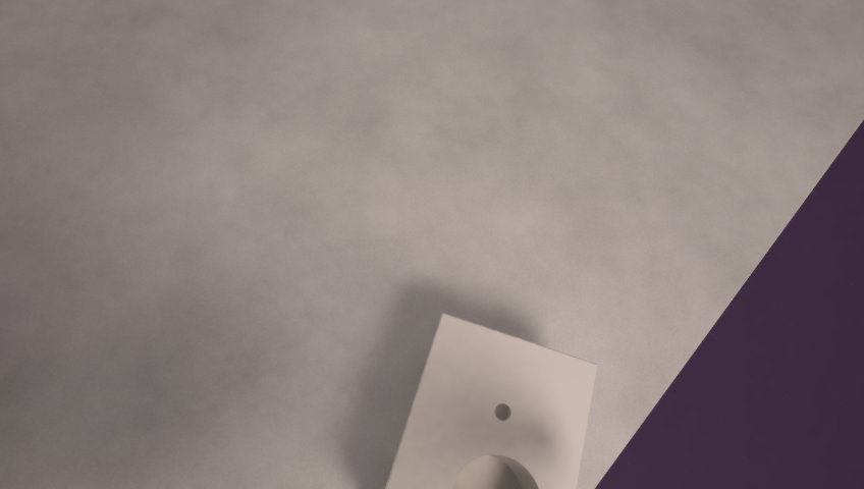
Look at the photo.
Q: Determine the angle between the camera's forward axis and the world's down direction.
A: ~24°
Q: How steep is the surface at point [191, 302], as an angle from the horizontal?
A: ~0°
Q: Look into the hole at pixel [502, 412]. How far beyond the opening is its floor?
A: ~0.2 in
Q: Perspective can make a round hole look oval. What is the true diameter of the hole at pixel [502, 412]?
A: ~0.2 in
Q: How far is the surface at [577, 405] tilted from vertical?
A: ~90°
